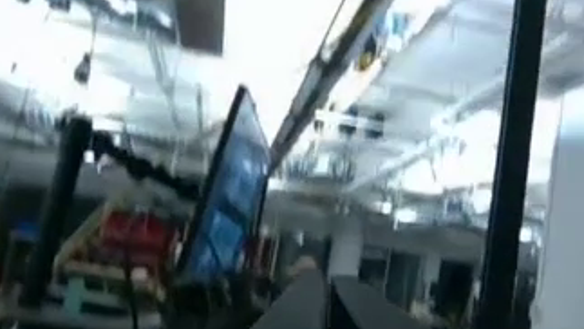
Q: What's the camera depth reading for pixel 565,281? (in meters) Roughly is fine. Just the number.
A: 3.3
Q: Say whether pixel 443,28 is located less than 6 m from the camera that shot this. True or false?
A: True.
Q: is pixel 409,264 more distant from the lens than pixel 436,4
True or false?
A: True.
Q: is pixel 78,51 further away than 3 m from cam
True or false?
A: True.
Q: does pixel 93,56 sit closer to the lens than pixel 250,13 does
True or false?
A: False.
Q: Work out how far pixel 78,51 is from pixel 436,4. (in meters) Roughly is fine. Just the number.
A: 2.5
